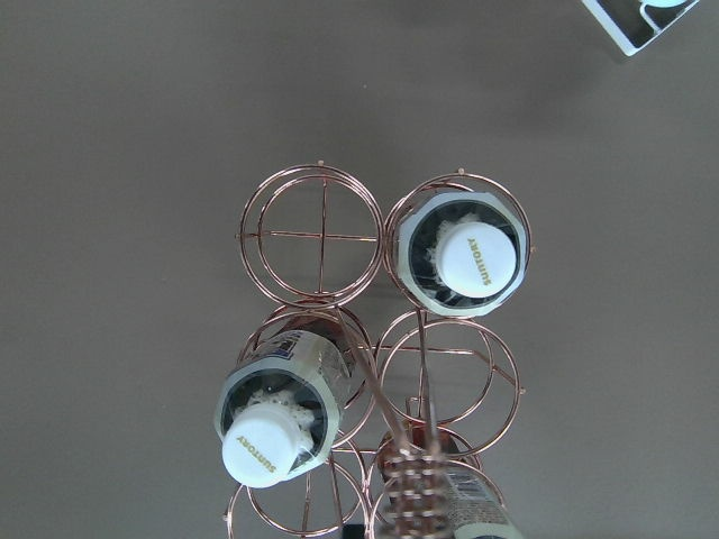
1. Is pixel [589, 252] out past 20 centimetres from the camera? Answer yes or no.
yes
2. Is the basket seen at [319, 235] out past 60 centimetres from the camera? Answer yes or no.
no
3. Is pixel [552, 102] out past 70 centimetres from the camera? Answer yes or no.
no
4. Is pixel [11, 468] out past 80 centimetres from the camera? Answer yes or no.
no
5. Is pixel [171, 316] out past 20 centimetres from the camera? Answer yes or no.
yes
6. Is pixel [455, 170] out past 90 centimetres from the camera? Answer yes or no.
no
